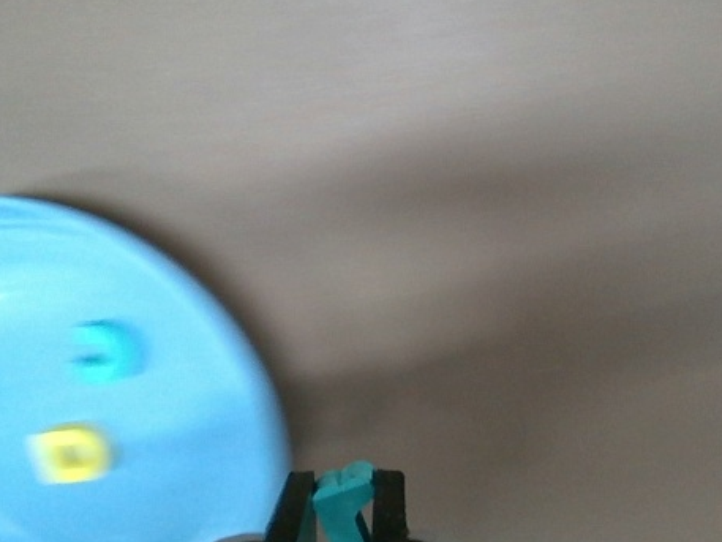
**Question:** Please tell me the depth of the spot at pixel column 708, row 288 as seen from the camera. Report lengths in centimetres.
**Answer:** 22.0 centimetres

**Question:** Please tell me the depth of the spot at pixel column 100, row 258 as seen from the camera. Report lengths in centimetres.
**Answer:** 23.0 centimetres

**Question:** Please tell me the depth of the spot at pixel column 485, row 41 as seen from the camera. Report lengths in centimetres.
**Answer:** 20.8 centimetres

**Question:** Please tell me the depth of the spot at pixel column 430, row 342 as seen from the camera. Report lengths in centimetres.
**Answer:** 23.5 centimetres

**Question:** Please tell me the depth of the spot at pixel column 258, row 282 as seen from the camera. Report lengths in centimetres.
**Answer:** 23.6 centimetres

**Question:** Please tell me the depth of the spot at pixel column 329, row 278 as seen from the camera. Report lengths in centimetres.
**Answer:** 23.3 centimetres

